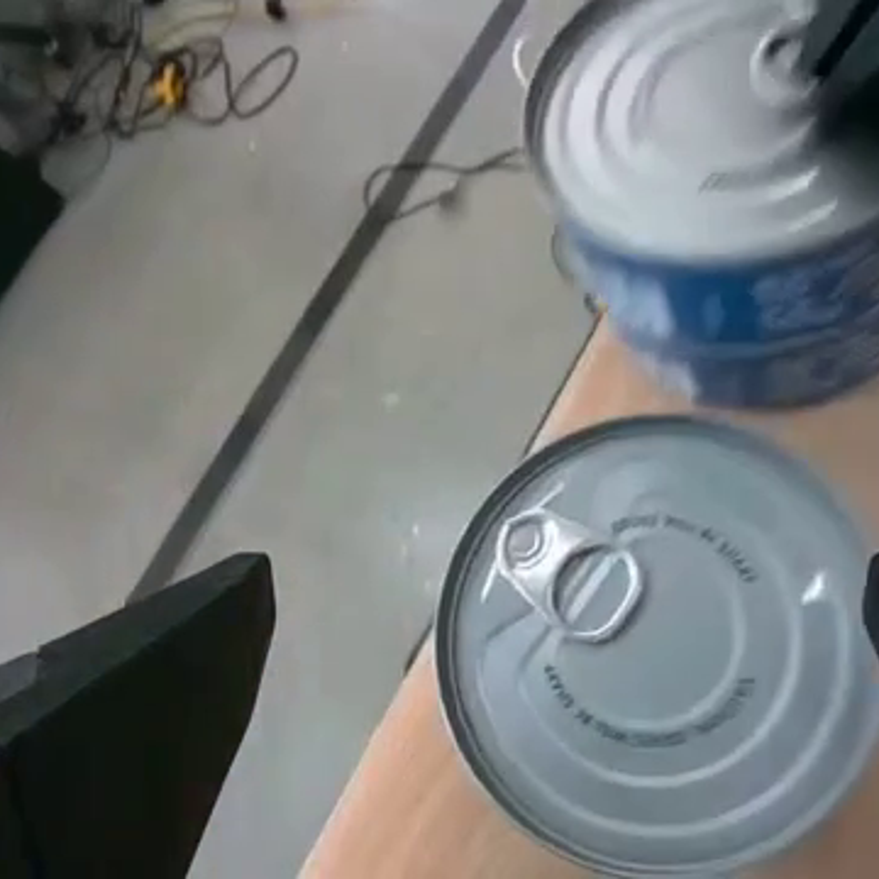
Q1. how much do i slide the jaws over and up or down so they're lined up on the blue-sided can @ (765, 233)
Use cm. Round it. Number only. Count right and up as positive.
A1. (4, 4)

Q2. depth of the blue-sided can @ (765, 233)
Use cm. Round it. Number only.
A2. 14

